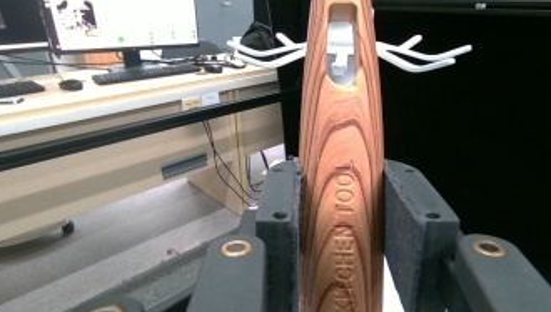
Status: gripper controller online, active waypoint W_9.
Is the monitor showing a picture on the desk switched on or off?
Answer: It is switched on.
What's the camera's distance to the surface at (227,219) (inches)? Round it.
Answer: Close to 74 inches.
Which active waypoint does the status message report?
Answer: The active waypoint is W_9.
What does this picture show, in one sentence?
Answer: It shows a gripper's jaws around a wooden utensil handle in a room with a computer desk.
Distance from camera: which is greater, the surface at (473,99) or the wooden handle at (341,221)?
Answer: That's the surface at (473,99).
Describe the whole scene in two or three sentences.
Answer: A dark gripper holds a grained wooden piece with lettering on it, in front of a white rack with curved prongs. On the left is a light-coloured desk with monitors and keyboards on it. A black backdrop fills the right side.
